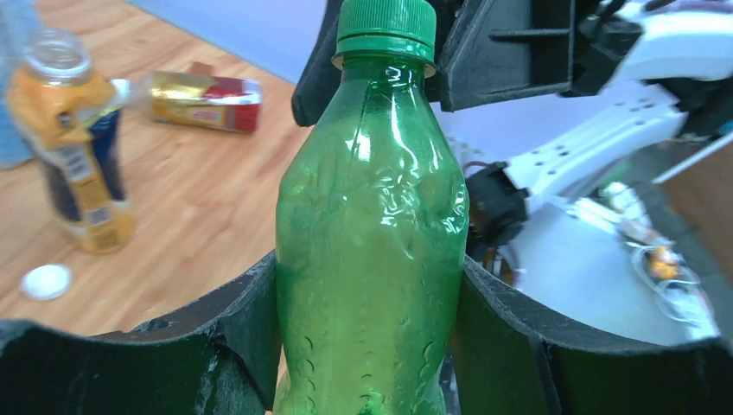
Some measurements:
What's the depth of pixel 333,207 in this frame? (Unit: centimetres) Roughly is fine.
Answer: 10 centimetres
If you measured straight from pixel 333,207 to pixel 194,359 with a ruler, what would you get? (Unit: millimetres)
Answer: 48 millimetres
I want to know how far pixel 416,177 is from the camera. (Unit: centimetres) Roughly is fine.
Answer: 10 centimetres
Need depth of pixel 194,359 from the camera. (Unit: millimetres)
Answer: 61 millimetres
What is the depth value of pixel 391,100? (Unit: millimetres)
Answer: 103 millimetres
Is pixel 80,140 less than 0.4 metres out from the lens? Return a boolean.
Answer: True
